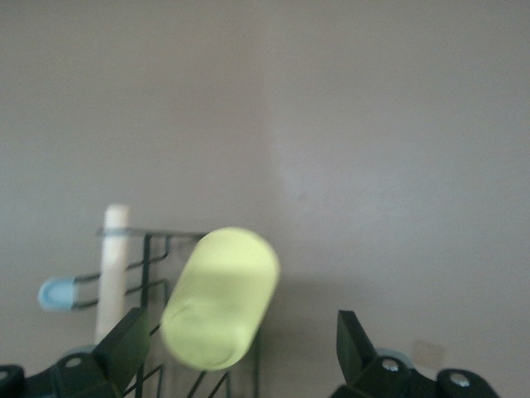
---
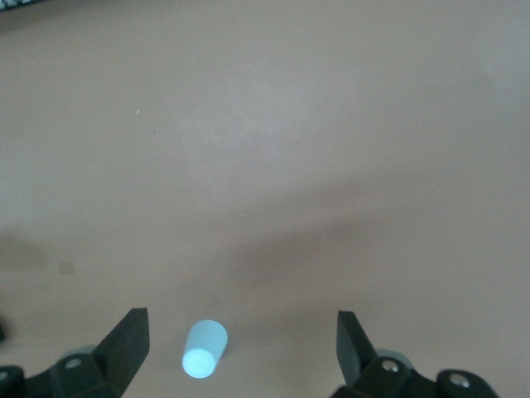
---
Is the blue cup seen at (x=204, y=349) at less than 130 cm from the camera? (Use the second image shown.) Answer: Yes.
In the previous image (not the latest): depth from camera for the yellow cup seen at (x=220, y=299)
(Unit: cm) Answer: 19.4 cm.
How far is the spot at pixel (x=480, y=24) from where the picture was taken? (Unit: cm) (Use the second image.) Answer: 53.2 cm.
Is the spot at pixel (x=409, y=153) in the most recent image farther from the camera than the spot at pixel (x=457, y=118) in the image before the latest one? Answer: Yes.
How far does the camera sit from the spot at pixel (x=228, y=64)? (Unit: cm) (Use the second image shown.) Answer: 54.9 cm.
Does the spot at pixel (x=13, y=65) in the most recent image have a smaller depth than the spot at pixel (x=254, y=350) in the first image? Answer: No.
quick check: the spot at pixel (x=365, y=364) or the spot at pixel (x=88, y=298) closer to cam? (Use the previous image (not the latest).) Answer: The spot at pixel (x=365, y=364).
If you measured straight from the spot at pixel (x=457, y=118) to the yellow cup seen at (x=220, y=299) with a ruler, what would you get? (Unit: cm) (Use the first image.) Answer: 30.9 cm.
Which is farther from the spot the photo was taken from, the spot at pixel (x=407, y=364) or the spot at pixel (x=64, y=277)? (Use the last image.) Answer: The spot at pixel (x=64, y=277).
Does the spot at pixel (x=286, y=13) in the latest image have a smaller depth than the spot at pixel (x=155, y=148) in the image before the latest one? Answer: No.
